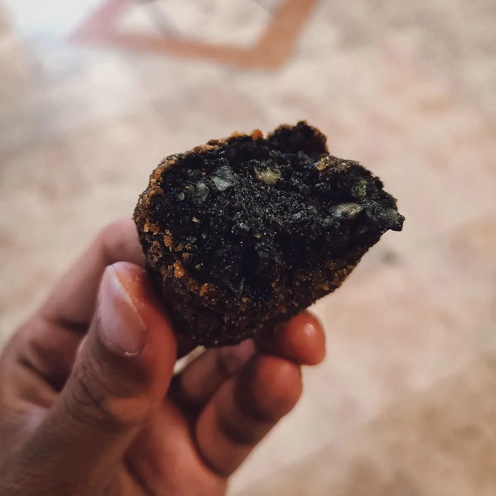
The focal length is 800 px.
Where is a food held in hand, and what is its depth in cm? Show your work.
Position in the image: (257, 230)
Edge pixels: (150, 272), (380, 181)
Size in pixels = sqrt((380 - 150)^2 + (272 - 181)^2) = 247 px
True size: about 4.9 cm
Distance = focal length * true size / size in pixels = 800 * 4.9 / 247 = 15.9 cm
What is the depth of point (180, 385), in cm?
22.8
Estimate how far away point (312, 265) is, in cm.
15.9
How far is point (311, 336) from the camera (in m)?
0.204
